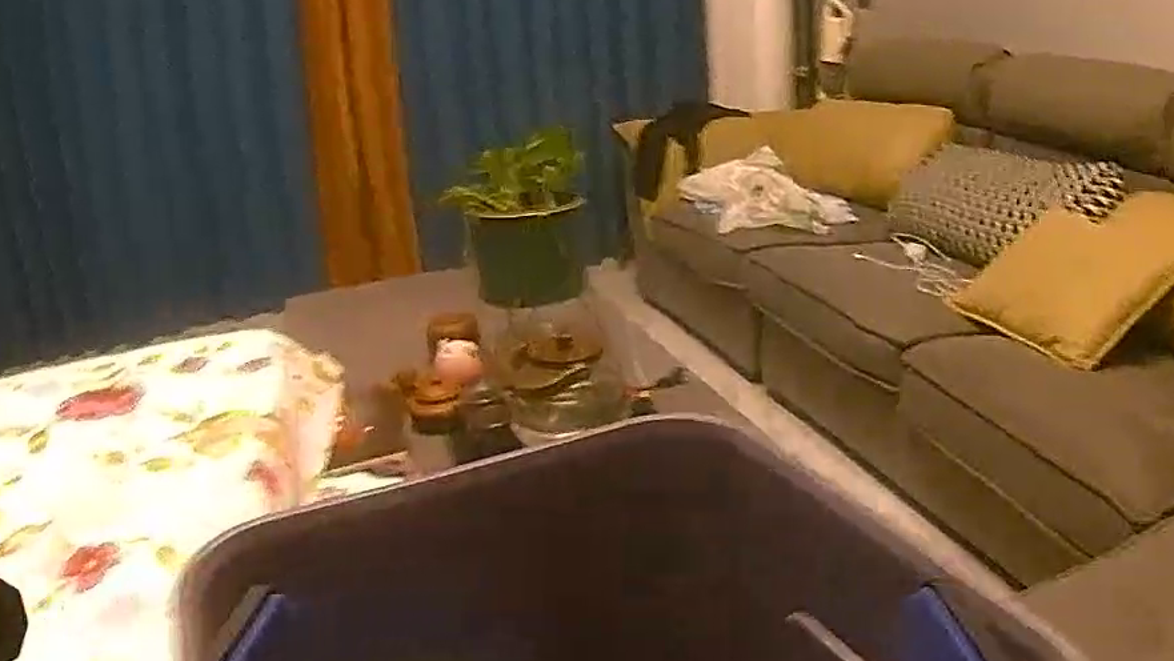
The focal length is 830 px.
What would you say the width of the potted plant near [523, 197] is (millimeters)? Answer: 197
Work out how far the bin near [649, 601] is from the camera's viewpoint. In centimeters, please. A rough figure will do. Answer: 36
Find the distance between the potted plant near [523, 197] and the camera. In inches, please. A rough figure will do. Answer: 53
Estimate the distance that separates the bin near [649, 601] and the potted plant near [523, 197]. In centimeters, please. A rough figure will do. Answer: 107
